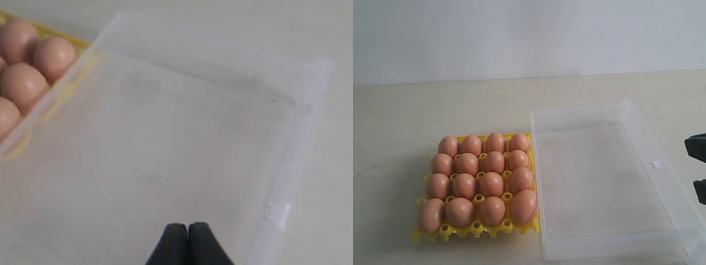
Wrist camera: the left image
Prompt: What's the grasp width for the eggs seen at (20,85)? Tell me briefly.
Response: The breadth of the eggs seen at (20,85) is about 39 millimeters.

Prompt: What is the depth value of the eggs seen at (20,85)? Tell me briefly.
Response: The estimated depth of the eggs seen at (20,85) from the camera is 337 millimeters.

